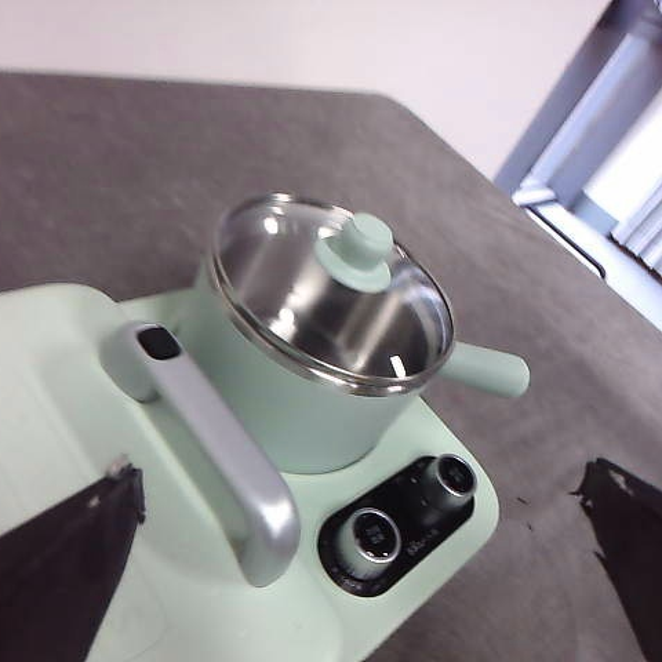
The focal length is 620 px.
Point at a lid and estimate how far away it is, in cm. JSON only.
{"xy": [316, 282], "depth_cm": 35.5}
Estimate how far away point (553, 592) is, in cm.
47.8
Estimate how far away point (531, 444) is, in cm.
59.1
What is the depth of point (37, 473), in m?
0.273
